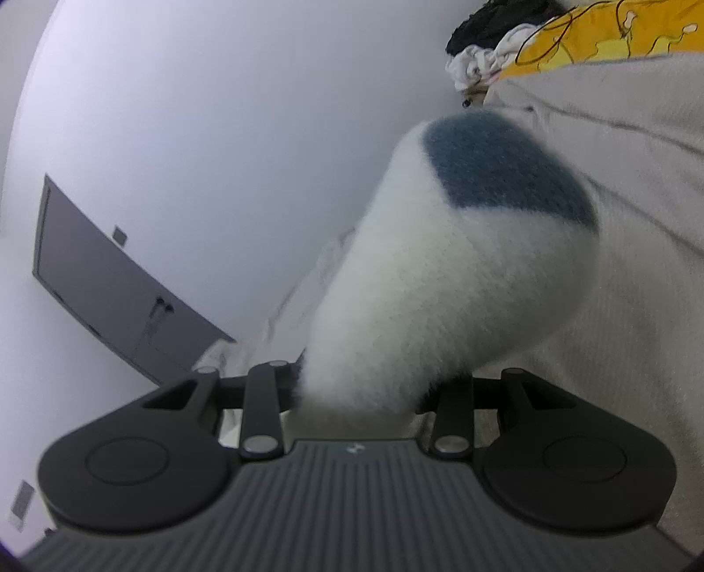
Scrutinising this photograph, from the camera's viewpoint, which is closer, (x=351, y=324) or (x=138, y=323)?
(x=351, y=324)

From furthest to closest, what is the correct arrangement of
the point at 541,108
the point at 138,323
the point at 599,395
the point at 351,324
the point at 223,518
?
the point at 138,323 > the point at 541,108 > the point at 599,395 > the point at 351,324 > the point at 223,518

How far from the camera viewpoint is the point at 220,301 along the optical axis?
1555 mm

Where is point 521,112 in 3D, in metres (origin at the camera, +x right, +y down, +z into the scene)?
(0.235, -0.239, 0.392)

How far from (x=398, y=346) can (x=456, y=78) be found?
43.90 inches

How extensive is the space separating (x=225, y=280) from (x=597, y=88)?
5.100ft

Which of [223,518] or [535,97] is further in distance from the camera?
[535,97]

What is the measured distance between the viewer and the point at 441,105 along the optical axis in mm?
1008

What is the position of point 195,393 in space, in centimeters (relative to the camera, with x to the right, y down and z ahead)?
(-4.3, 3.0, 7.3)

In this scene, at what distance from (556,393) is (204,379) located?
0.312ft

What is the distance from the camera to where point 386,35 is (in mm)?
884

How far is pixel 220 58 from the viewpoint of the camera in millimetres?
930

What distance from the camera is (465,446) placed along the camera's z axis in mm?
55

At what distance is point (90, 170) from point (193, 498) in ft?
6.071

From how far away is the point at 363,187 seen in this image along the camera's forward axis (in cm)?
119.8

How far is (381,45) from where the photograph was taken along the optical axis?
35.65 inches

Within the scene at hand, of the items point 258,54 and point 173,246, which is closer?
point 258,54

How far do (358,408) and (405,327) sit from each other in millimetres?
28

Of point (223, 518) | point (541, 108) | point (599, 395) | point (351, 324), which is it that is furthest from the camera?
point (541, 108)

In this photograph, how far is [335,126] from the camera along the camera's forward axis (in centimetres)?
107.9

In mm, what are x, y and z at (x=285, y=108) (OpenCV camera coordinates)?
(-271, -606, 1048)

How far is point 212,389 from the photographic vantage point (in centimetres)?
7.7

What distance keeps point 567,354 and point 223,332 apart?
68.78 inches
